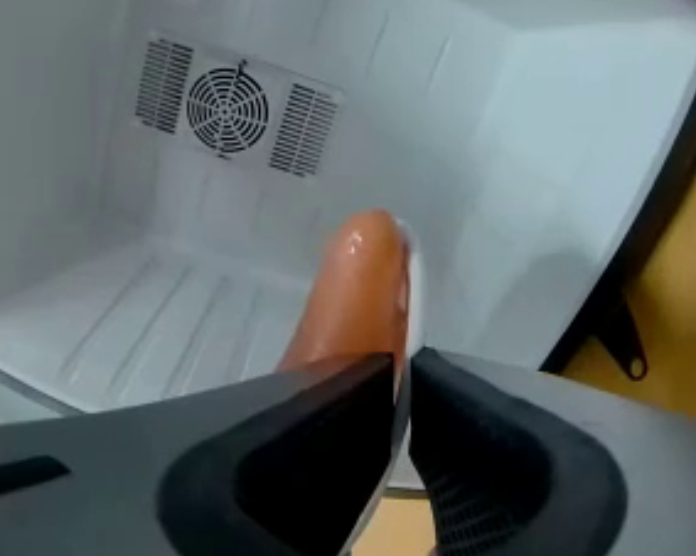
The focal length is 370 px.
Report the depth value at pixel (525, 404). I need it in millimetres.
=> 79 millimetres
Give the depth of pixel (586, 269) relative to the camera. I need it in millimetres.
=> 181 millimetres
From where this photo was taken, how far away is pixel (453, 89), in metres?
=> 0.31 metres
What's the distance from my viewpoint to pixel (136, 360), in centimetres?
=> 30 centimetres
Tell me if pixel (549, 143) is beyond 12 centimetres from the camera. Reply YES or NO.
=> YES
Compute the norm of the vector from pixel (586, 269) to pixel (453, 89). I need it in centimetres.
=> 22 centimetres
